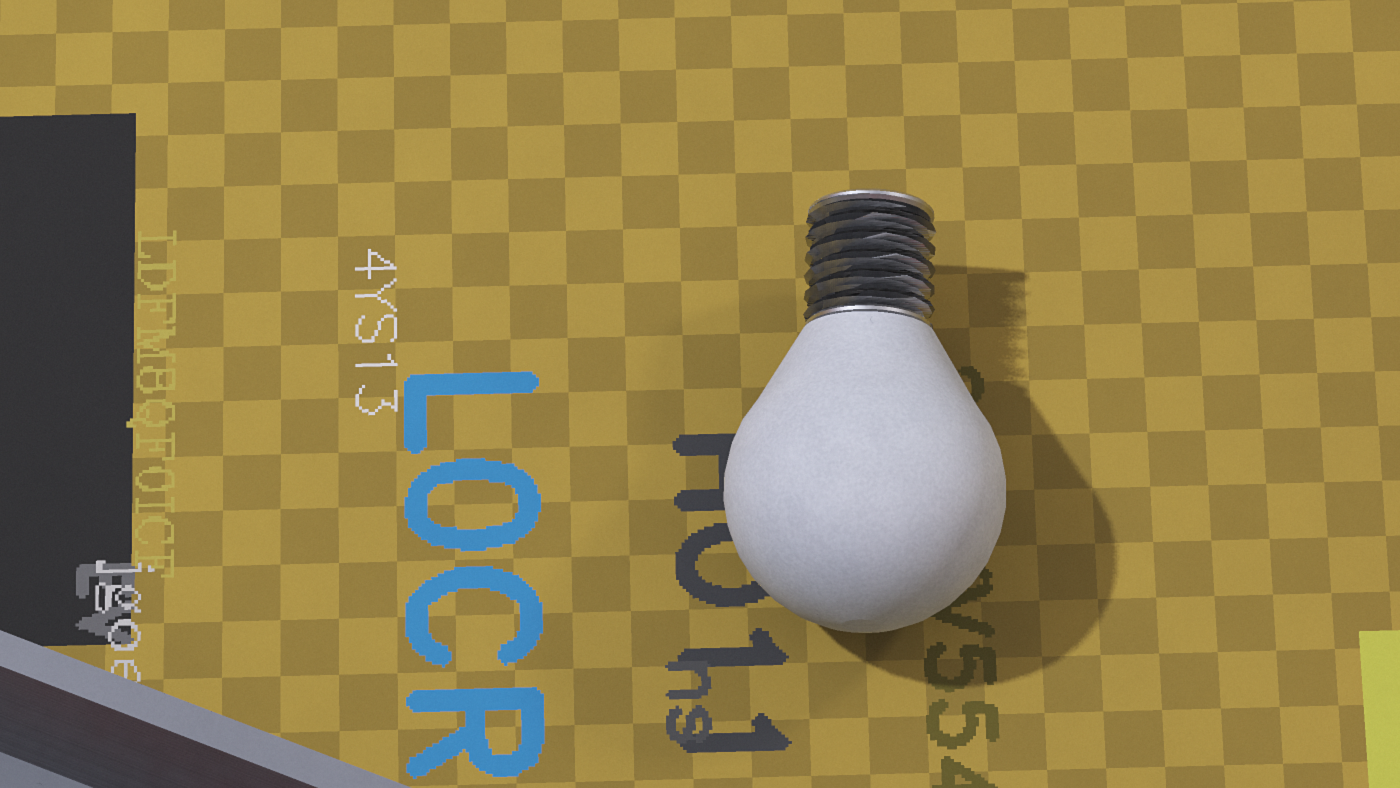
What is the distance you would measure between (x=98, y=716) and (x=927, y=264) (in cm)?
18.8

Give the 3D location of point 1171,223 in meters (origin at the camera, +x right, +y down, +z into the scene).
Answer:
(0.095, -0.034, 1.130)

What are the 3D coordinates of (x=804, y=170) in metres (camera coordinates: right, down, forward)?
(0.021, -0.045, 1.134)

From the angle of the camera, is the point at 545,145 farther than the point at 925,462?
Yes

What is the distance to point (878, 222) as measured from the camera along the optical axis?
1090 millimetres

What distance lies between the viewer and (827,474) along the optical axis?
1057mm

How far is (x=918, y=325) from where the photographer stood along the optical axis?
3.554 ft

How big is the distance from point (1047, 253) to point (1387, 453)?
0.260 ft

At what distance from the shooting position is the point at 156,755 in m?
1.042

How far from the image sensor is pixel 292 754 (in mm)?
1017

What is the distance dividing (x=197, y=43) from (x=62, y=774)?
15.7cm

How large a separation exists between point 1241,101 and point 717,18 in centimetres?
10.8

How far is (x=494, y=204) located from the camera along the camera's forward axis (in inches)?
44.59

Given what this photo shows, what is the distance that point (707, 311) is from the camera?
44.27 inches

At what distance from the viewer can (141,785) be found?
1.071 meters

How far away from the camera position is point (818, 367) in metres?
1.072

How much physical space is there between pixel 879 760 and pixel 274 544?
12.8 centimetres

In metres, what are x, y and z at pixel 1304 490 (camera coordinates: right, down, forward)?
(0.120, 0.019, 1.111)

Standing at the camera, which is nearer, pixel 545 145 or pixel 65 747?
pixel 65 747
